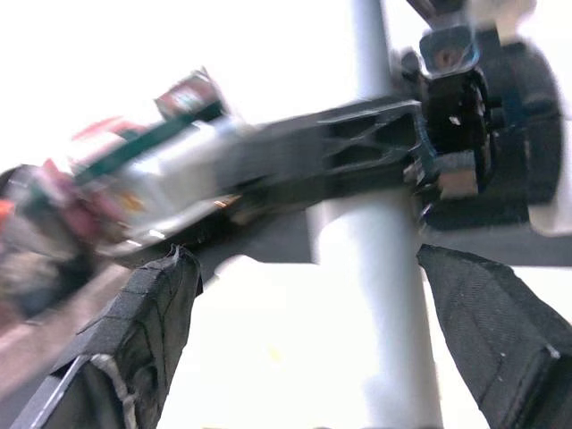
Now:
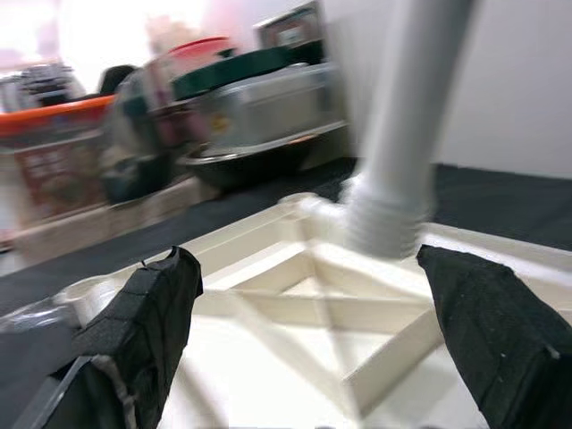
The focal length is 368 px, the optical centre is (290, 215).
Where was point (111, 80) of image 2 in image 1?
[0, 183]
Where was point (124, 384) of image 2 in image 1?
on the gripper
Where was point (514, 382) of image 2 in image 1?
on the gripper
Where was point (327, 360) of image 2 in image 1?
out of view
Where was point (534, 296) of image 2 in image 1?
on the gripper
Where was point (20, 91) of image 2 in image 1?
out of view
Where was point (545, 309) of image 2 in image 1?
on the gripper
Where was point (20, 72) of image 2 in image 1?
out of view
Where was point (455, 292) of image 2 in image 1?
on the gripper
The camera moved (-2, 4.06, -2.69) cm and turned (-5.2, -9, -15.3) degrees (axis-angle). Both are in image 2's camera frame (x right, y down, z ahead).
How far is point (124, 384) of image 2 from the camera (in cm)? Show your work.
Match in image 1: it moves with the camera, so can't triangulate
Depth by eye ≈ 6.3 cm
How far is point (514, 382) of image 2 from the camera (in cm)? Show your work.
Match in image 1: it moves with the camera, so can't triangulate
Depth by eye ≈ 6.8 cm
